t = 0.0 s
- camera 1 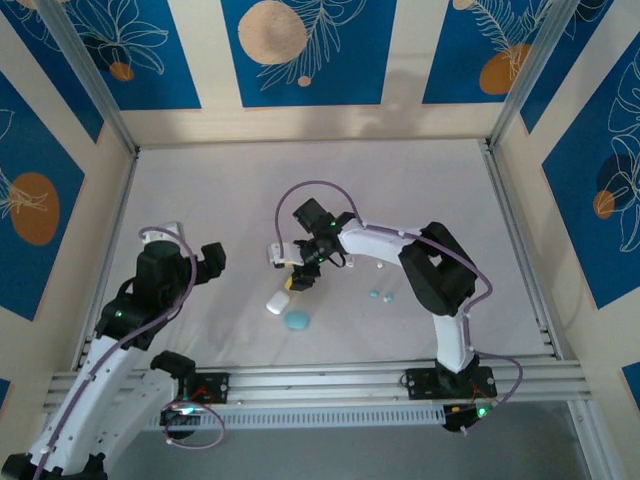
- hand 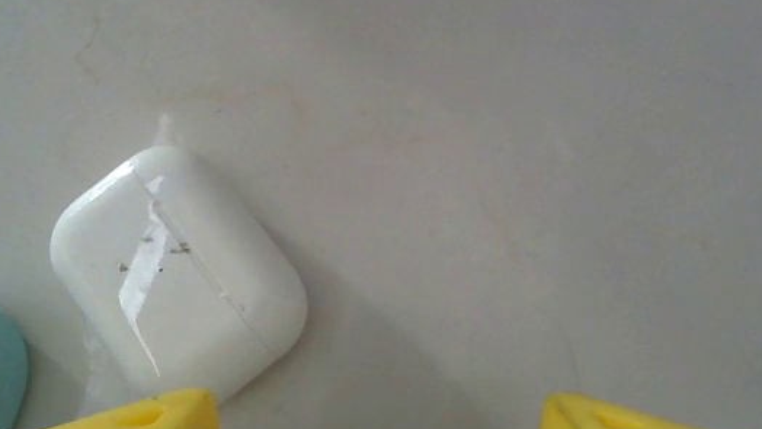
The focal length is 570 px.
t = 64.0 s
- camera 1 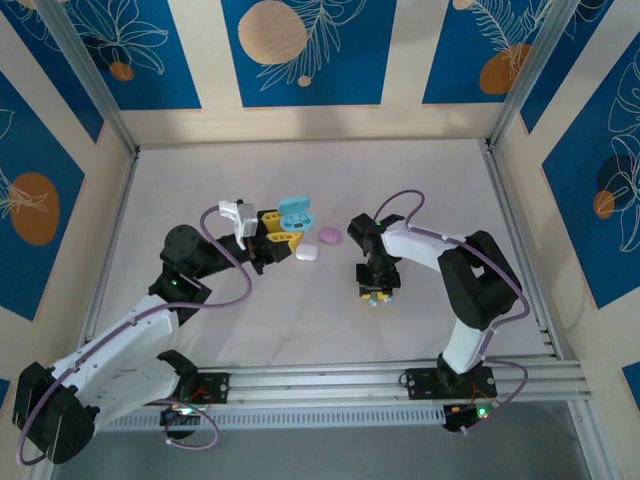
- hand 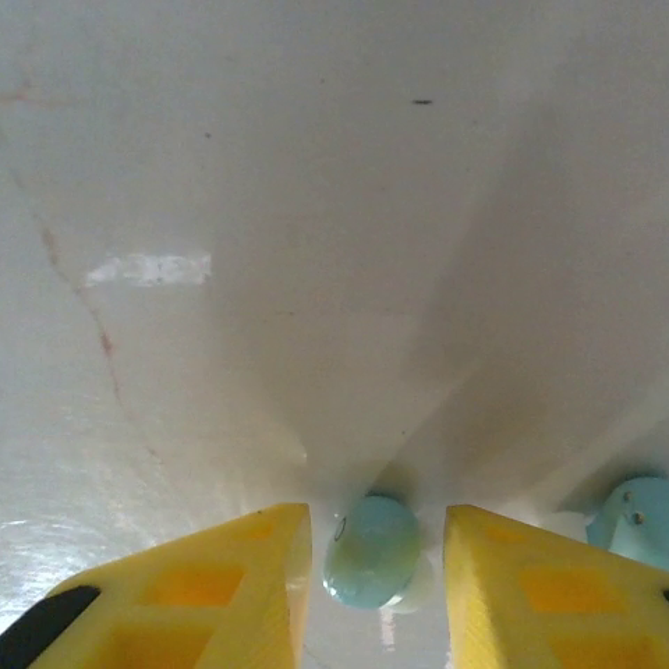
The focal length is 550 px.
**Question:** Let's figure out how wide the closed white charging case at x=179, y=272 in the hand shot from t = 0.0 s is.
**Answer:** About 44 millimetres across.

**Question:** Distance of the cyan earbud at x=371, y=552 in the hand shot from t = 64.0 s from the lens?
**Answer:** Roughly 90 millimetres.

